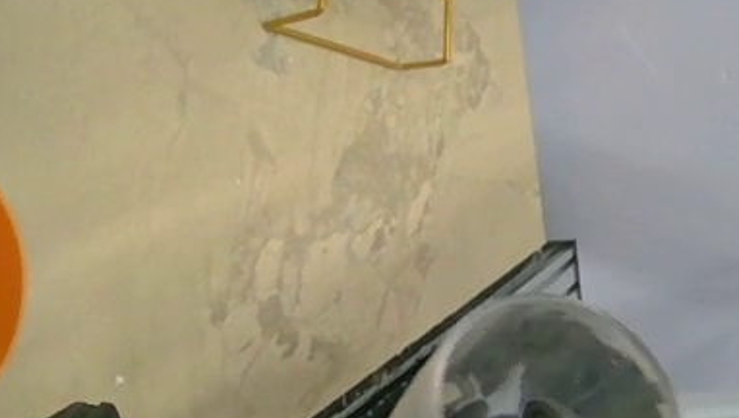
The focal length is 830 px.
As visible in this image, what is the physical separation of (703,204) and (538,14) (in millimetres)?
244

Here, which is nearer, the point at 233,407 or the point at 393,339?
the point at 233,407

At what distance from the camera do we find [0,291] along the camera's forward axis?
0.774 feet

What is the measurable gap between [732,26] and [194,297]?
536 millimetres

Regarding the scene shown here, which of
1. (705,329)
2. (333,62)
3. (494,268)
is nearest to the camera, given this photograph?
(333,62)

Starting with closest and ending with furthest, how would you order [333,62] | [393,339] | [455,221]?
[333,62] < [393,339] < [455,221]

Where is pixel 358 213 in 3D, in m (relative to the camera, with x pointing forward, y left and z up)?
(0.623, 0.008, -0.005)

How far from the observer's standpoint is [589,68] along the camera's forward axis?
0.827 m

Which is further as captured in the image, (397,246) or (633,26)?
(633,26)

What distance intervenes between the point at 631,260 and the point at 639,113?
156 millimetres

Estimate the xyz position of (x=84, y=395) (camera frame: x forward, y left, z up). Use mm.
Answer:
(434, 152, -100)

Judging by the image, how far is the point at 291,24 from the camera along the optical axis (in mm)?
558

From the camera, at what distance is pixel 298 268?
0.570 metres

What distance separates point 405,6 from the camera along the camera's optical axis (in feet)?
2.194

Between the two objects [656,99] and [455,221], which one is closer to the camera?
[455,221]

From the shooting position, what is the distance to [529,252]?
847 millimetres

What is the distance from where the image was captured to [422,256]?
2.266ft

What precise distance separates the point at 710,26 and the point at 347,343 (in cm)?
43.7

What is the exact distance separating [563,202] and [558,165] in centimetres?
4.1

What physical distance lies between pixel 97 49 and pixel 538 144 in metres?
0.525

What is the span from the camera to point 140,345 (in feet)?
1.522

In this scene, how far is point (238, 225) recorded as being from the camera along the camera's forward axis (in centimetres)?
52.6

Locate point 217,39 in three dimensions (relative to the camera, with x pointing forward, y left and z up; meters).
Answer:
(0.513, 0.092, 0.102)
